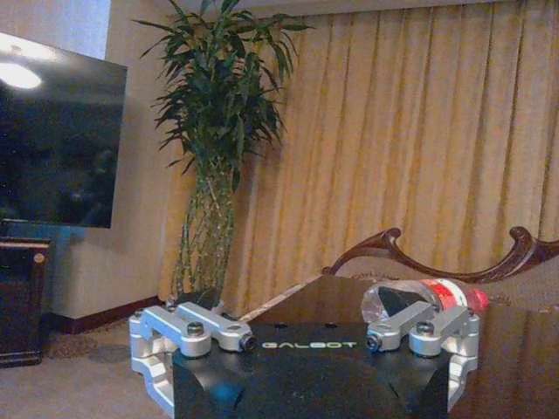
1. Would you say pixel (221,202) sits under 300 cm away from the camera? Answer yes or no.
Yes
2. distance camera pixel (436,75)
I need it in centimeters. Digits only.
218.0
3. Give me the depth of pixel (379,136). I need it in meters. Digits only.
2.285
